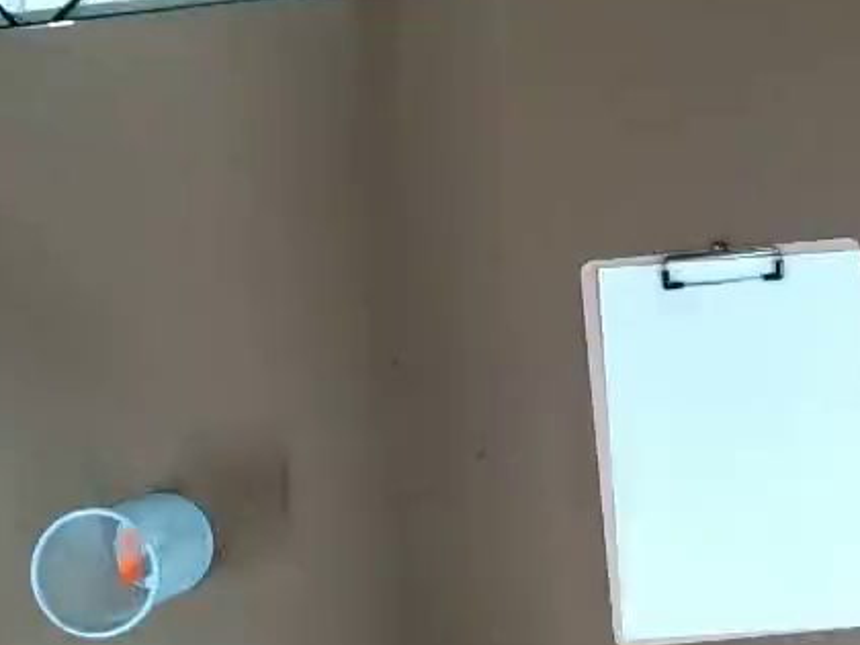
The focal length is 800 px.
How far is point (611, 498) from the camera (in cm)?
63.3
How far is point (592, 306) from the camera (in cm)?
63.2
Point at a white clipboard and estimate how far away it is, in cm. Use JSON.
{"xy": [742, 465], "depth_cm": 63.1}
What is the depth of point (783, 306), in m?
0.630
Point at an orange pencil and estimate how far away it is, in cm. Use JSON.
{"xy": [127, 555], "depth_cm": 58.6}
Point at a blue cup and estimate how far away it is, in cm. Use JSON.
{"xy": [189, 539], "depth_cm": 60.2}
